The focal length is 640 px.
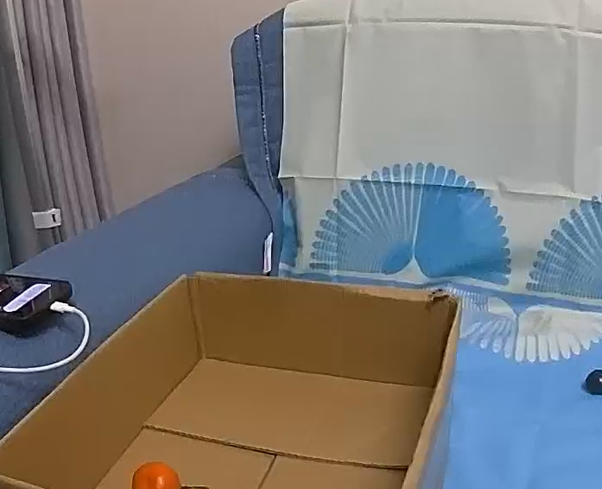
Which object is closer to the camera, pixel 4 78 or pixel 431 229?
pixel 431 229

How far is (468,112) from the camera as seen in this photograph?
0.797 metres

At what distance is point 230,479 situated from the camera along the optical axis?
506 mm

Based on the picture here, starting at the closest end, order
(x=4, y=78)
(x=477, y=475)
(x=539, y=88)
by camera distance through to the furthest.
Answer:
(x=477, y=475) → (x=539, y=88) → (x=4, y=78)

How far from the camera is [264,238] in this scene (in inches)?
34.08

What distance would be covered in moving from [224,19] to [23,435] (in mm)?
840

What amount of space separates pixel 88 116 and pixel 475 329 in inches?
33.70

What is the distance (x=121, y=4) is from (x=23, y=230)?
0.465 metres

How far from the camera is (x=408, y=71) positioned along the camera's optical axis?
2.696 ft

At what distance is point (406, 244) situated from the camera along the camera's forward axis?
84.9 centimetres

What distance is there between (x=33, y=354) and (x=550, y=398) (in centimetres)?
49.7

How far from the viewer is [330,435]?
1.815 feet

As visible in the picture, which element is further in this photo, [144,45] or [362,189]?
[144,45]

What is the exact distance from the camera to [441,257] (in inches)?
32.82

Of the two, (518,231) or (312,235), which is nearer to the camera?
(518,231)

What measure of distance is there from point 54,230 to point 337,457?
70.1 centimetres

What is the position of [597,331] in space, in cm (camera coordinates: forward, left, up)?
(71.4, -35.4, -9.4)

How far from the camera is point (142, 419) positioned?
0.575 metres

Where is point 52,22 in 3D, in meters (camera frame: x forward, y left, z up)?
(1.097, 0.456, 0.426)

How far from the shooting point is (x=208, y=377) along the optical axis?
650mm

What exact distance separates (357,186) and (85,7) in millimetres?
715

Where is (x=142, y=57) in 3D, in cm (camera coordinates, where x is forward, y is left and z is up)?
(116.7, 29.5, 36.0)

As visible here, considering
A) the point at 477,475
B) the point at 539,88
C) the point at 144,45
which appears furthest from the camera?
the point at 144,45
